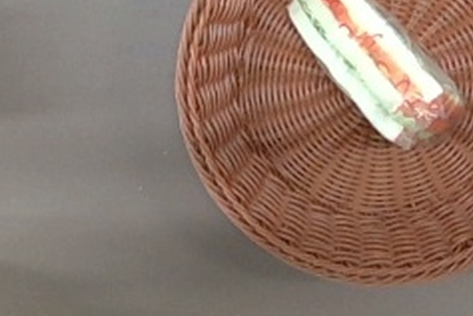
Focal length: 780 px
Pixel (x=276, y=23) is 16 mm above the work surface.
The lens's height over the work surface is 596 mm.
